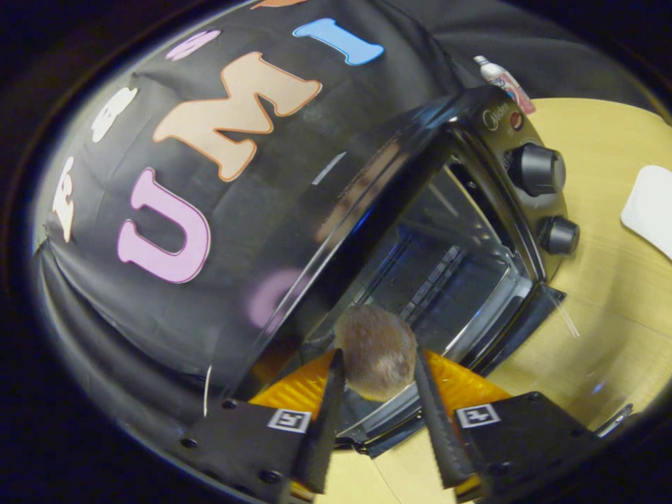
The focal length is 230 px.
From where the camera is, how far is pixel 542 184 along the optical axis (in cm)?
8.3

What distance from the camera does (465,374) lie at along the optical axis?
8.4 centimetres

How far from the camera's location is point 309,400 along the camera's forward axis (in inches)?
3.08

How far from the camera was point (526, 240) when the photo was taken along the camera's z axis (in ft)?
0.377

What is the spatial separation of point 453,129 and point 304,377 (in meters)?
0.152

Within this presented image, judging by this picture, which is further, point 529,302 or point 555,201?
point 529,302

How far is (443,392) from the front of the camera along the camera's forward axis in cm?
7.4

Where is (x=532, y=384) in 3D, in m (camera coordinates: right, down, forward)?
(0.159, 0.130, 0.110)

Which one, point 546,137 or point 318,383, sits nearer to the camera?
point 318,383

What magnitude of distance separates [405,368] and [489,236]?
0.120m

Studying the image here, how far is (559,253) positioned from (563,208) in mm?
47

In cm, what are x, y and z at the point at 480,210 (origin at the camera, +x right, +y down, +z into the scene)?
(8.6, -3.1, 12.0)

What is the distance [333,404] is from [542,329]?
0.193 metres

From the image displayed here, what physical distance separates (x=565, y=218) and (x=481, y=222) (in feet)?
0.311

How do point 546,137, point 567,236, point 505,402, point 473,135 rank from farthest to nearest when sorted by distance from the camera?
point 546,137 > point 567,236 > point 473,135 > point 505,402

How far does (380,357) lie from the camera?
115mm

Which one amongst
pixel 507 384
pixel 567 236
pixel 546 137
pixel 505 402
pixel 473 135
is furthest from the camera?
pixel 546 137

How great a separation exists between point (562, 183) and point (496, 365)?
17.9 cm

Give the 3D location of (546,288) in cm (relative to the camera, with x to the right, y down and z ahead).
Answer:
(17.5, 3.4, 13.4)

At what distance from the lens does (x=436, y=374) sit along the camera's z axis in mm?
92

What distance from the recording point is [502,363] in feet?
0.483

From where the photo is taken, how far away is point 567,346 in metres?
0.103

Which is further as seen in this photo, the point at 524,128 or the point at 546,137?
the point at 546,137
